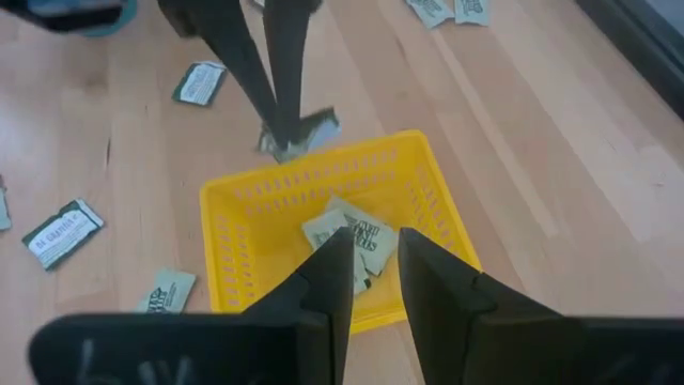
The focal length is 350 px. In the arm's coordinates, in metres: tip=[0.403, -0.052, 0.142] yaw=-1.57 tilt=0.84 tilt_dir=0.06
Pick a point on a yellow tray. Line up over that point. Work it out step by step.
Yellow tray: at (381, 172)
Where the gripper would land: (369, 314)
Gap right in the image ≈ 0.011 m
Gap up in the image ≈ 0.097 m
Image right, in the arm's axes = (cos(yaw), sin(yaw)) = (cos(-1.57), sin(-1.57)) = (0.001, -1.000)
Image up, in the arm's axes = (-sin(yaw), cos(yaw)) = (1.000, 0.001)
Move = gap right · image right + gap up · image up = 0.011 · (0.001, -1.000) + 0.097 · (1.000, 0.001) = (0.097, -0.011) m
Goal = tip + move = (0.403, -0.052) + (0.097, -0.011) = (0.500, -0.063) m
Distance to move = √(0.097² + (-0.011)²) = 0.098 m
Lined up before moving (within 0.02 m)? 0.098 ≥ 0.02, so no
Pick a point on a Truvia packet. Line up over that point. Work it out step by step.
Truvia packet: at (65, 231)
Where the gripper would land: (369, 314)
Gap right in the image ≈ -0.242 m
Gap up in the image ≈ 0.064 m
Image right, in the arm's axes = (cos(yaw), sin(yaw)) = (cos(-1.57), sin(-1.57)) = (0.001, -1.000)
Image up, in the arm's axes = (-sin(yaw), cos(yaw)) = (1.000, 0.001)
Move = gap right · image right + gap up · image up = -0.242 · (0.001, -1.000) + 0.064 · (1.000, 0.001) = (0.064, 0.242) m
Goal = tip + move = (0.403, -0.052) + (0.064, 0.242) = (0.467, 0.190) m
Distance to move = √(0.064² + 0.242²) = 0.250 m
Lined up before moving (within 0.02 m)? 0.250 ≥ 0.02, so no
